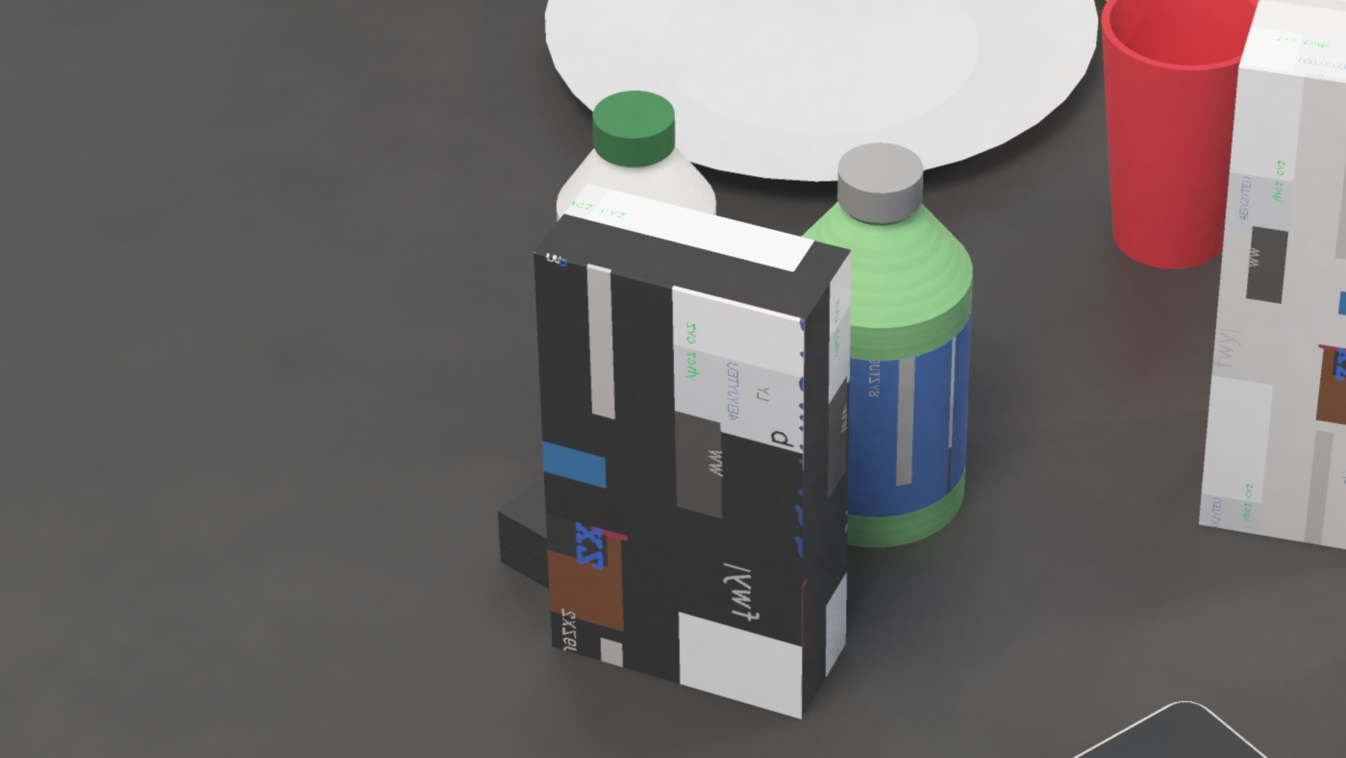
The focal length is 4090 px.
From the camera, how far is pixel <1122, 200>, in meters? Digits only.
1.62
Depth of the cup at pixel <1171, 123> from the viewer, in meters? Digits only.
1.58
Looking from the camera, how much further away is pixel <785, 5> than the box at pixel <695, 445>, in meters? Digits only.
0.40
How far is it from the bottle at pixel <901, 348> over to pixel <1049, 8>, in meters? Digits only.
0.35
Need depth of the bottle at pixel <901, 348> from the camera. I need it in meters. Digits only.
1.44
